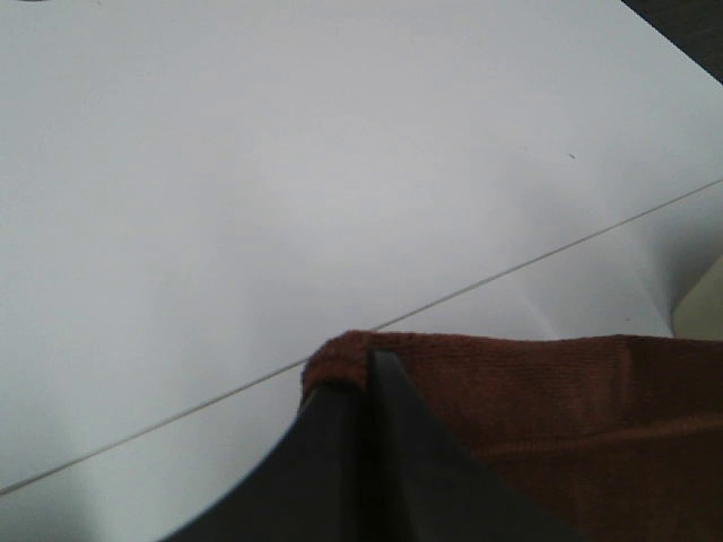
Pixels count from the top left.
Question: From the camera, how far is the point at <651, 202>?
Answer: About 23.9 in.

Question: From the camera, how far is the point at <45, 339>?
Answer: About 18.4 in.

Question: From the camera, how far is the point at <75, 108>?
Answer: About 24.4 in.

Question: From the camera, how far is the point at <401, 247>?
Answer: About 21.6 in.

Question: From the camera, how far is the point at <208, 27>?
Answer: About 28.3 in.

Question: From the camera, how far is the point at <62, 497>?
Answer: About 15.9 in.

